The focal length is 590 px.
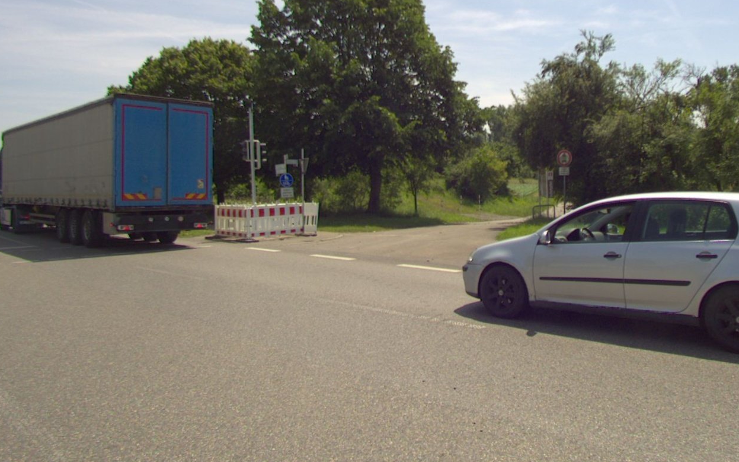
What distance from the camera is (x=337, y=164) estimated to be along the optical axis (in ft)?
107

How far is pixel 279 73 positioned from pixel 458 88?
28.4ft

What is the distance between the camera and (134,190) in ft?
49.5

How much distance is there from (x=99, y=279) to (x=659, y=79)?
1880cm

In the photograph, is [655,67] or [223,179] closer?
[223,179]

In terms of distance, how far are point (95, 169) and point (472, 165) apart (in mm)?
30734

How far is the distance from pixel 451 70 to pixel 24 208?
19504 mm

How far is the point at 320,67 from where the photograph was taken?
26415 mm

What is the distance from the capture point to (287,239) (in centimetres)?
2047

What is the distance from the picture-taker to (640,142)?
21202mm

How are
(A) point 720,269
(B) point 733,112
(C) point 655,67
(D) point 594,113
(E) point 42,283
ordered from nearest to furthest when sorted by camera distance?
(A) point 720,269, (E) point 42,283, (B) point 733,112, (C) point 655,67, (D) point 594,113

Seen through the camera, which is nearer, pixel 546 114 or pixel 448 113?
pixel 546 114

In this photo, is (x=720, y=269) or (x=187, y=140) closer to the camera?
(x=720, y=269)

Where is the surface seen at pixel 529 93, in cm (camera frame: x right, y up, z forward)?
(626, 522, 2231)

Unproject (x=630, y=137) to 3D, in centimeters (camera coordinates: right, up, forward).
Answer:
(942, 323, 2026)

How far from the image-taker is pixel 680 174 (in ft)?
65.4

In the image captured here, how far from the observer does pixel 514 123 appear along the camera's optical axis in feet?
78.8

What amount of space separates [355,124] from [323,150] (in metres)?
2.29

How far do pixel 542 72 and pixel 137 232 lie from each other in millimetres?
16005

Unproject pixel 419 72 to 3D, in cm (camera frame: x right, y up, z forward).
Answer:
(249, 758, 2867)

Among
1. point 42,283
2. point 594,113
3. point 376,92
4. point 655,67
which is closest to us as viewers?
point 42,283

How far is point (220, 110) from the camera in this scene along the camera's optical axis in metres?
16.3

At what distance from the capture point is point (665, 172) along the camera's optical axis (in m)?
19.4
